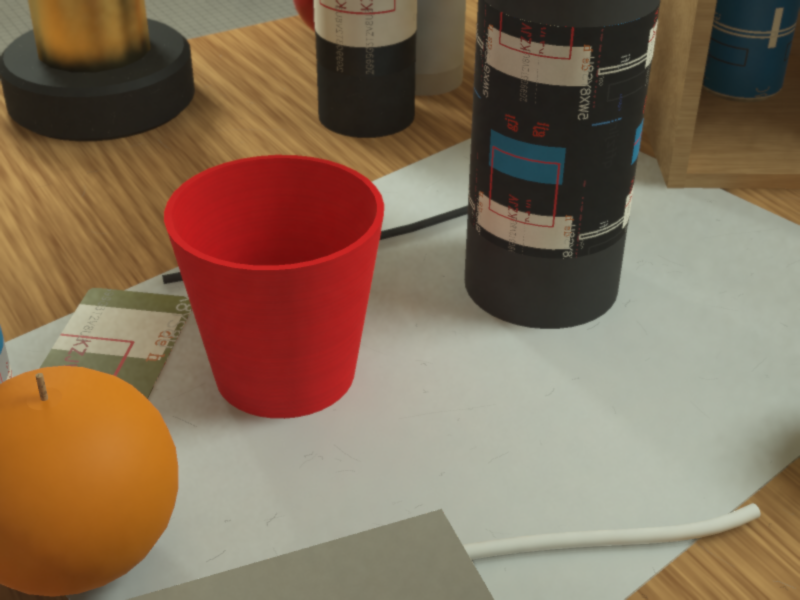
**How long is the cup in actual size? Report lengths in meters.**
Approx. 0.111 m.

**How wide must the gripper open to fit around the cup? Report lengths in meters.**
Approx. 0.078 m.

